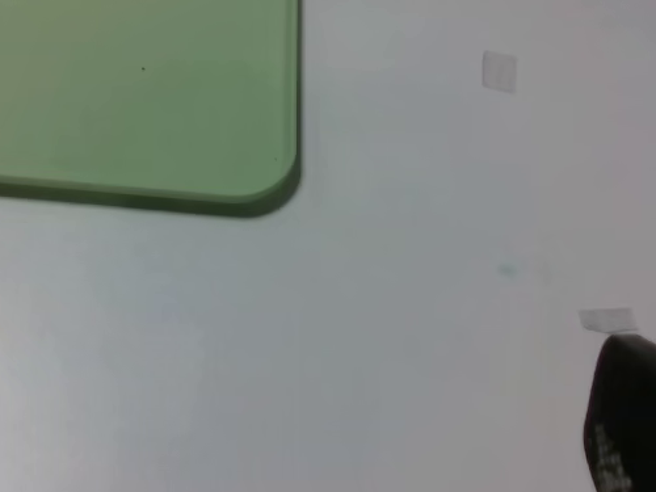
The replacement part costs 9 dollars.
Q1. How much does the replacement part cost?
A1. 9 dollars

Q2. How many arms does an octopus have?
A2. An octopus has eight arms.

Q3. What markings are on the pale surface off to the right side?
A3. small grey four-sided patches and a faint teal smudge

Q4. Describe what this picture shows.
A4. A green tray with a rounded corner sits on a plain whitish surface that has a couple of small grey patches, with a dark object at the lower right edge.

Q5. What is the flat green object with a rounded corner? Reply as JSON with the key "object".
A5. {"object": "tray"}

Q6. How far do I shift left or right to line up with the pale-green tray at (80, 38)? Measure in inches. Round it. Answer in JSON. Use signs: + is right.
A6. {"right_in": -4}

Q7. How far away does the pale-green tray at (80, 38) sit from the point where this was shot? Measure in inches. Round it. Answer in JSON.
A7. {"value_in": 18}

